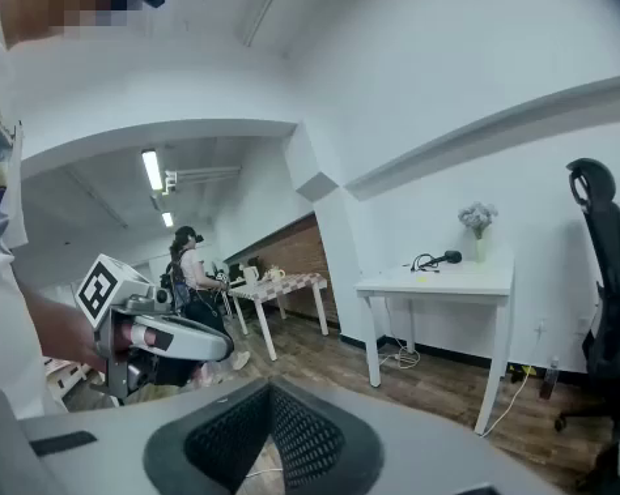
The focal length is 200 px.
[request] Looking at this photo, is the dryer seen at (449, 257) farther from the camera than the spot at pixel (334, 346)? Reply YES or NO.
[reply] NO
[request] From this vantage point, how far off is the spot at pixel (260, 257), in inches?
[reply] 167.9
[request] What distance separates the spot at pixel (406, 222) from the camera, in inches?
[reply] 62.0
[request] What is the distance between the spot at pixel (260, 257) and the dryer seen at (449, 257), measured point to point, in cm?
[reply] 365.1
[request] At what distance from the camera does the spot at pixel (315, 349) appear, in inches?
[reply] 80.6
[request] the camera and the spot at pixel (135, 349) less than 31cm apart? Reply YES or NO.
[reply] YES
